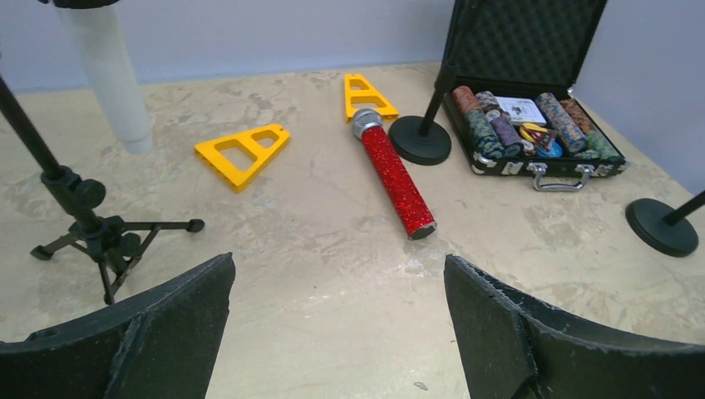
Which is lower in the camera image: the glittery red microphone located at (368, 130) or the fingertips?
the fingertips
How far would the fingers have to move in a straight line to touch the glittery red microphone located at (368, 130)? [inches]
about 16.5 in
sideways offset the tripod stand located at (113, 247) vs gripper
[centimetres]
left by 21.1 cm
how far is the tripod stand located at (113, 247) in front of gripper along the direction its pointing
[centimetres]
about 10.2 cm
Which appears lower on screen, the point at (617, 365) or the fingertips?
the point at (617, 365)
